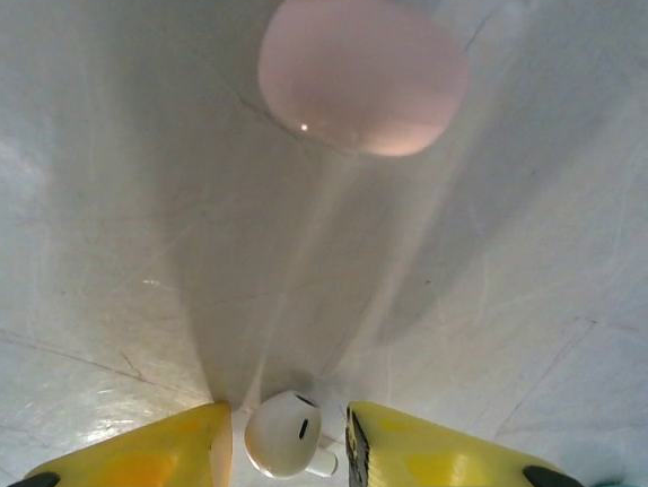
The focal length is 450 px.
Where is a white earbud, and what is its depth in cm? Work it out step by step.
Pixel: (282, 433)
Edges: (248, 455), (321, 429)
Size in pixels = sqrt((321 - 248)^2 + (455 - 429)^2) = 77 px
Real size ≈ 1.6 cm
Distance from the camera = focal length * real size / size in pixels = 450 * 1.6 / 77 = 9.4 cm
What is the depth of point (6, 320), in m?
0.07
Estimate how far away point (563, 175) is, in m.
0.07
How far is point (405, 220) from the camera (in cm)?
6.8
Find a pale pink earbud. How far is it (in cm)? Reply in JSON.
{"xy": [360, 74], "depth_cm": 5.3}
